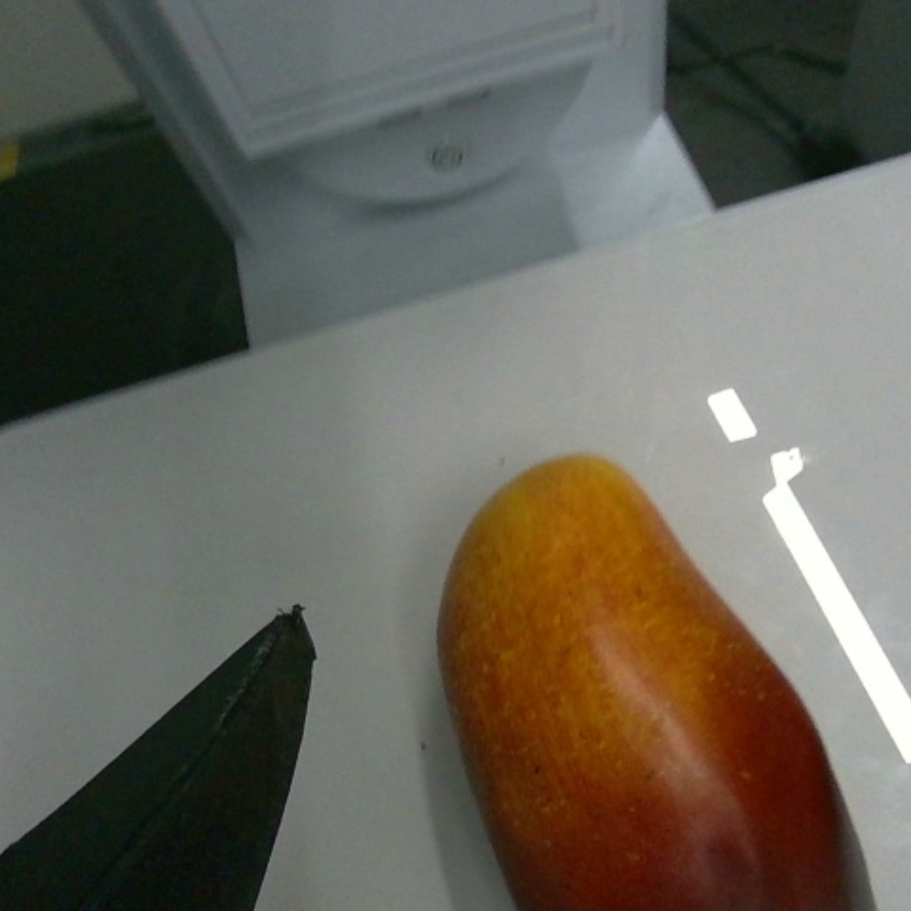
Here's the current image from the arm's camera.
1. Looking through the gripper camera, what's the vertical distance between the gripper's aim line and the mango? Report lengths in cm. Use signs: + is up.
-3.0
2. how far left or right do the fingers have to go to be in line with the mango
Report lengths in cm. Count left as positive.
-0.7
